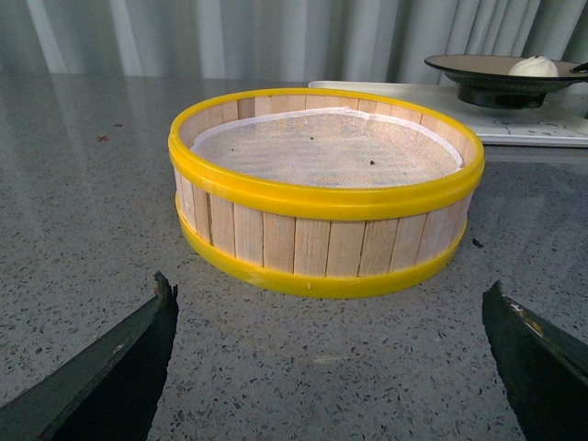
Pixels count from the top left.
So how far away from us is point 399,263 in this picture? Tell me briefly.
The z-distance from the camera to point 399,263 is 20.5 cm.
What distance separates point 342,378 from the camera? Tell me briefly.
The depth of point 342,378 is 16.4 cm.
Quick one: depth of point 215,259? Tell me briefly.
Looking through the camera, point 215,259 is about 22.2 cm away.
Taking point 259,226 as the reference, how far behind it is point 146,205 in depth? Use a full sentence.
Relative to the camera, point 146,205 is deeper than point 259,226 by 9.5 cm.
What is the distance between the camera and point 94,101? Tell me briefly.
The scene depth at point 94,101 is 54.3 cm.
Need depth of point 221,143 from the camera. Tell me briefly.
Along the camera's viewing axis, point 221,143 is 31.5 cm out.
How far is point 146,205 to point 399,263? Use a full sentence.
In the real scene, point 146,205 and point 399,263 are separated by 19.6 cm, point to point.
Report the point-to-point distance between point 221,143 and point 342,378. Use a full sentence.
Measured point to point, point 221,143 and point 342,378 are 22.2 cm apart.
